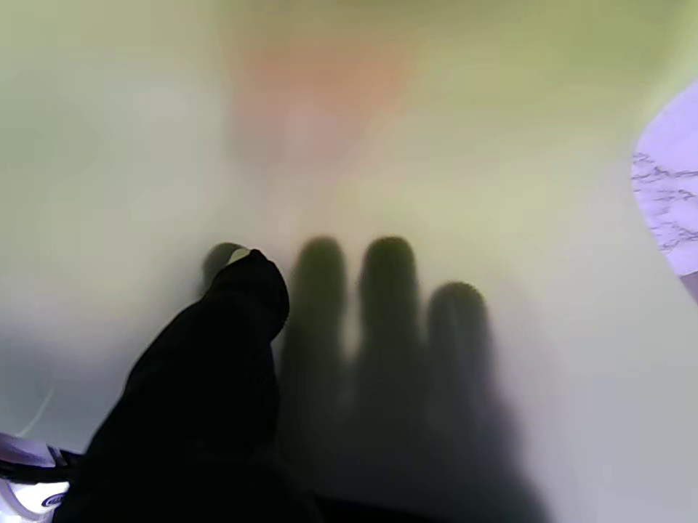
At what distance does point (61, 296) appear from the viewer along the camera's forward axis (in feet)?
0.335

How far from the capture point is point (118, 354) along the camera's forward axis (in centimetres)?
10.4

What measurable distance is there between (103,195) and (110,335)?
0.039 m

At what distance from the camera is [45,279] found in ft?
0.333

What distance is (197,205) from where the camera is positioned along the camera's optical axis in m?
0.109

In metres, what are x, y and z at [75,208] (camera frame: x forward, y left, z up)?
(0.104, 0.076, 0.015)

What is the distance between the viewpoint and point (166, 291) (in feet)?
0.349

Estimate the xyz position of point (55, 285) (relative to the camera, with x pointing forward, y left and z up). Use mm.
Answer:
(102, 82, -7)

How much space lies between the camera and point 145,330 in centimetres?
10.5

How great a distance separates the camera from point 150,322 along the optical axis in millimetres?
105

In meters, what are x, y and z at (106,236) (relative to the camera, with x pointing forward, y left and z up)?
(0.105, 0.068, 0.007)

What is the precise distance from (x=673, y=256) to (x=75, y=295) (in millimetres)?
409

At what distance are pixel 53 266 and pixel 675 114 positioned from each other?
0.268 metres

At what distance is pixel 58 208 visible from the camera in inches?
4.05

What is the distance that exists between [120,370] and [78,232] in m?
0.041

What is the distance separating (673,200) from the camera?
10.72 inches
